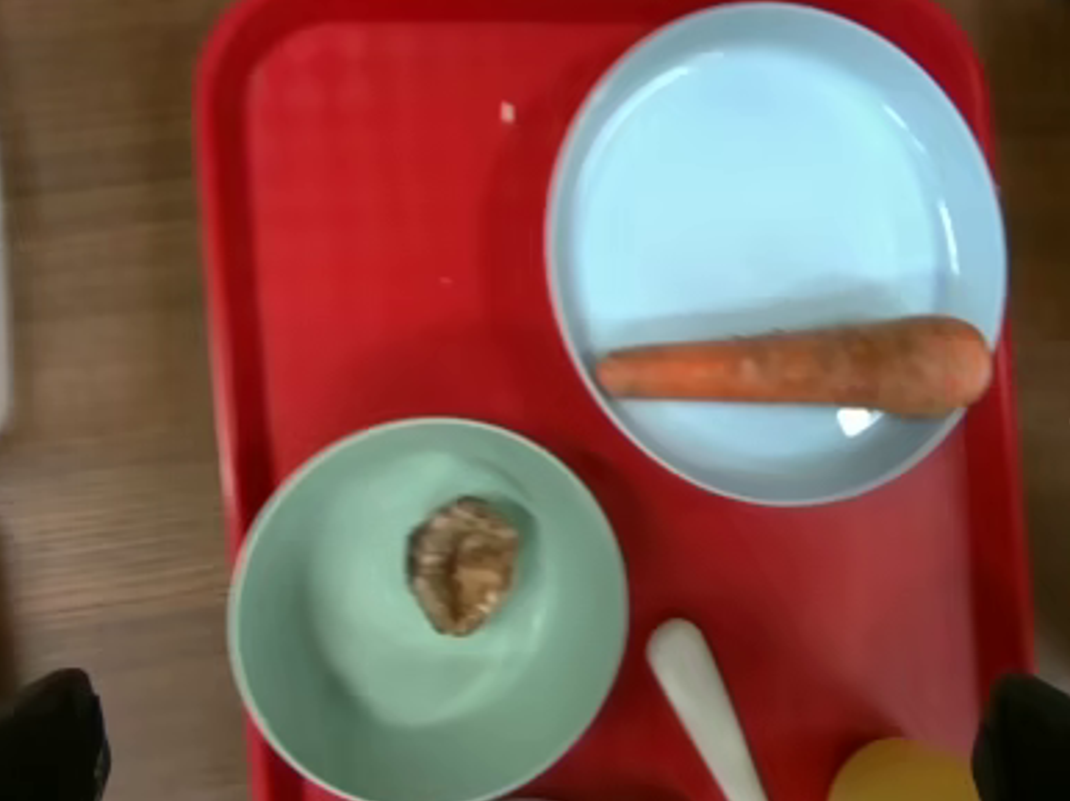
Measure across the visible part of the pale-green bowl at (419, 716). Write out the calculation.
True size ~ 12.2 cm
Edge pixels: (228, 615), (625, 615)
Apparent size = 625 - 228 = 397 px
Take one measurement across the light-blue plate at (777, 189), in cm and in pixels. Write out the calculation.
True size ~ 18.6 cm
Edge pixels: (777, 4), (777, 503)
Apparent size = 503 - 4 = 499 px
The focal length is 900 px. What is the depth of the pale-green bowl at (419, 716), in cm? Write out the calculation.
Distance from the camera = focal length * true size / apparent size = 900 * 12.2 / 397 = 27.7 cm
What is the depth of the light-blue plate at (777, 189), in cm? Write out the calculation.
Distance from the camera = focal length * true size / apparent size = 900 * 18.6 / 499 = 33.5 cm
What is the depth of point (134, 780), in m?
0.30
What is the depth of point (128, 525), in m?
0.30
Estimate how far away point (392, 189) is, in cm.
31.6
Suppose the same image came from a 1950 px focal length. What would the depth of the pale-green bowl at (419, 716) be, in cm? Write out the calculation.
Distance from the camera = focal length * true size / apparent size = 1950 * 12.2 / 397 = 59.9 cm
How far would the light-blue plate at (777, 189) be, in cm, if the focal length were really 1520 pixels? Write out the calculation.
Distance from the camera = focal length * true size / apparent size = 1520 * 18.6 / 499 = 56.7 cm
